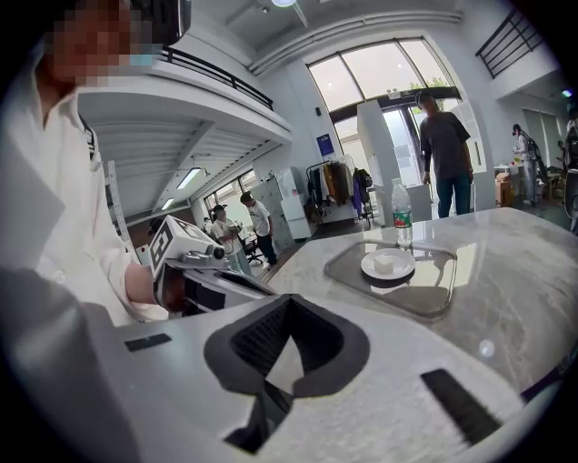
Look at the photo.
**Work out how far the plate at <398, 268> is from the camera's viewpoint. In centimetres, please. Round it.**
31

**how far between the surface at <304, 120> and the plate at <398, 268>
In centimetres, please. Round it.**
361

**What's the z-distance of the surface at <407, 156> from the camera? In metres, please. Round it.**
2.21

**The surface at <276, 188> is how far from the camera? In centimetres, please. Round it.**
309

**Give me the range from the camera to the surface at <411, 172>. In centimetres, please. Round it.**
230

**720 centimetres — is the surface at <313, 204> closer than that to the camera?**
yes

